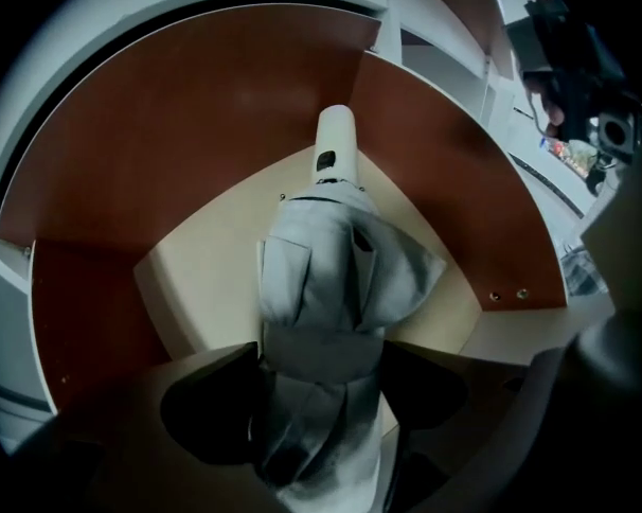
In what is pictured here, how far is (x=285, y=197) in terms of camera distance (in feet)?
0.484

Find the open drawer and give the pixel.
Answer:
[171, 149]

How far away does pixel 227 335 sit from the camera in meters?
0.111

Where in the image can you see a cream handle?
[335, 149]

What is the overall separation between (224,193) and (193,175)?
0.038m

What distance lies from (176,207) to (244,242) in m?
0.078

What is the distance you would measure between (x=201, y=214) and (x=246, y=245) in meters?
0.063

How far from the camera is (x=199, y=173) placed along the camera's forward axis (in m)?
0.112

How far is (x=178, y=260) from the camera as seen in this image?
12.2cm

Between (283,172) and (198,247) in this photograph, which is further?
(283,172)

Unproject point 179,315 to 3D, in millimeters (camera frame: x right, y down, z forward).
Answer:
(-127, 52, 110)

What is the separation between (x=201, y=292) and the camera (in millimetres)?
118

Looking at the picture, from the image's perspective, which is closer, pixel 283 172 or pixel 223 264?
pixel 223 264

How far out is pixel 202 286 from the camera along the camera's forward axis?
119 mm

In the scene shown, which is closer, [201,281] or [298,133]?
[201,281]

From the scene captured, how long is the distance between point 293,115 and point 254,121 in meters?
0.042

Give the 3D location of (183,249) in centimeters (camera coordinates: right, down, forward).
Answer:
(-13.1, -0.8, 12.5)

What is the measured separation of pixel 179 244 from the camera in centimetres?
12.6

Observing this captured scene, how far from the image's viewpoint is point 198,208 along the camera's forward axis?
13.6cm

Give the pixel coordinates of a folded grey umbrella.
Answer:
(335, 276)
